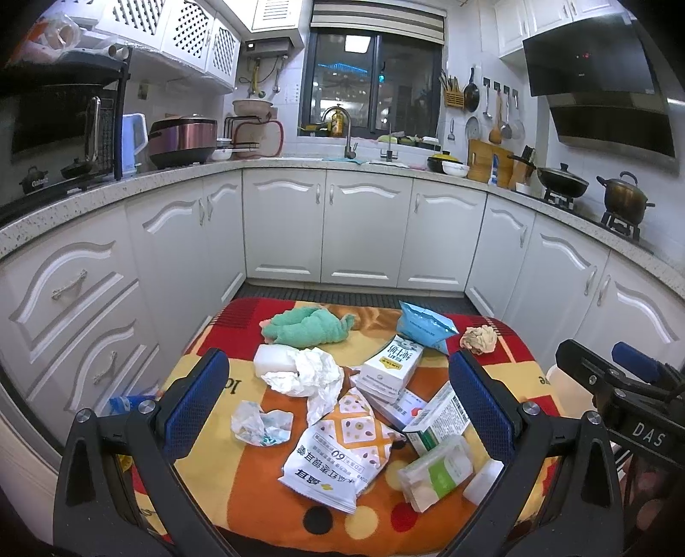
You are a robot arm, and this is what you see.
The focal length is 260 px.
Question: Distance from the spot at (352, 247) to the spot at (362, 151), in m?
Answer: 0.72m.

Question: Tell me how far into the scene the spot at (406, 117) sits, measured from the camera. Give it in m.
Answer: 1.69m.

Question: please estimate depth for the spot at (352, 247)
Give it in m.
Answer: 1.45m.

Question: how far is the spot at (406, 117) from the spot at (371, 100) in real life
Give it in m.
Answer: 0.29m.

Question: Report the depth value at the spot at (303, 193). Give it in m.
Answer: 1.31m.

